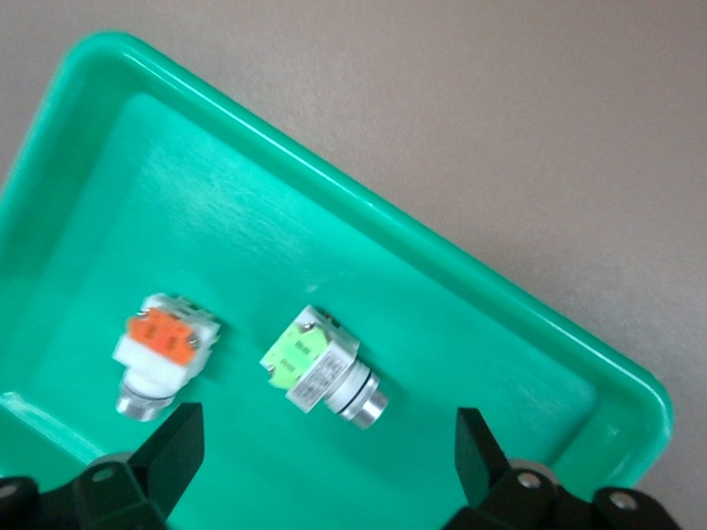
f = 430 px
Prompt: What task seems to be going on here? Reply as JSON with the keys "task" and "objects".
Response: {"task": "picking up small parts from a tray", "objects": ["part with an orange piece", "part with a light green piece"]}

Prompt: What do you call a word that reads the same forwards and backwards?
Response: A word that reads the same both ways is called a palindrome.

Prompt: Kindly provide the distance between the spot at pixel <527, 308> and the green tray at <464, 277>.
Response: 0.03 metres.

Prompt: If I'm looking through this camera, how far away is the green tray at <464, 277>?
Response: 0.20 metres.

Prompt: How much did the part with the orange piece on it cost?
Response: The photo can't show its price.

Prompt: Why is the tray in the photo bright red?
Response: The tray isn't red; it's green.

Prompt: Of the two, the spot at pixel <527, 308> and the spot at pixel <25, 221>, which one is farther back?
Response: The spot at pixel <25, 221>.

